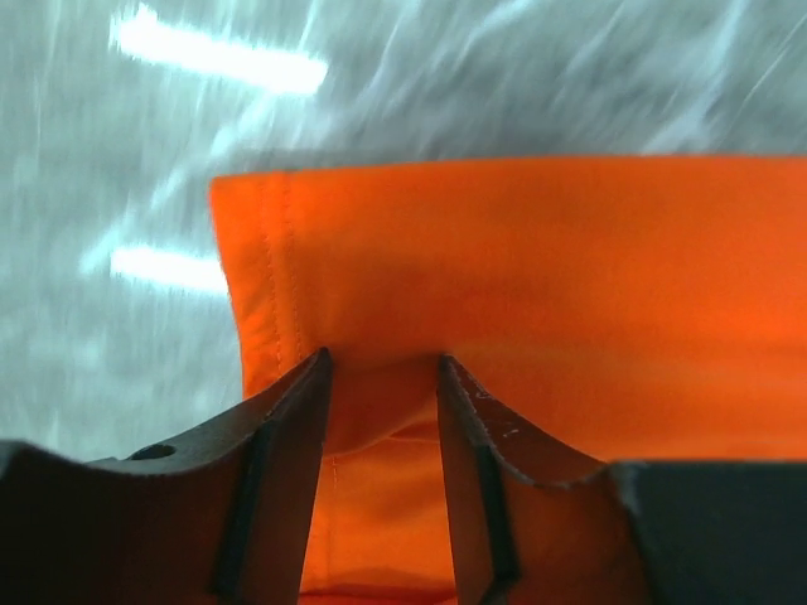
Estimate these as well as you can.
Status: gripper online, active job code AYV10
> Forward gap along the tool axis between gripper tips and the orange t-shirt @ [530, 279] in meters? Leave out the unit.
0.014
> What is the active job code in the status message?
The active job code is AYV10.
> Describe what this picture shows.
A dark two-fingered gripper is held over a piece of bright fabric with a stitched edge, lying on a shiny grey surface.
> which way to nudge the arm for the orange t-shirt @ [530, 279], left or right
right
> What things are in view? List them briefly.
Orange cloth, two gripper fingers, shiny grey surface
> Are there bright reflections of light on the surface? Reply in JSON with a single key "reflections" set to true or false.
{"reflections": true}
